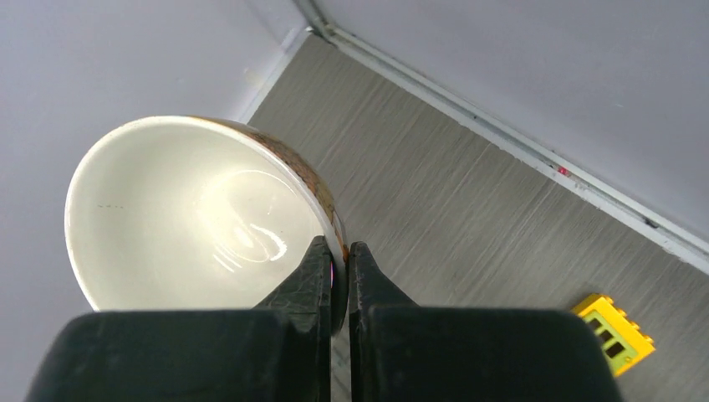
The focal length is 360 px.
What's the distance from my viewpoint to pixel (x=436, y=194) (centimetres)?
Approximately 46.8 centimetres.
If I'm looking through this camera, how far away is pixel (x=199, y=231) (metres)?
Depth: 0.177 metres.
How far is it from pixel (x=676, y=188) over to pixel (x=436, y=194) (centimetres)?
The distance is about 23.6 centimetres.
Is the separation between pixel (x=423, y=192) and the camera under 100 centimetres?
yes
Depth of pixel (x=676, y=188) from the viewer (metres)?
About 0.332 metres.
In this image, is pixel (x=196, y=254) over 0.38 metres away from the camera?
no
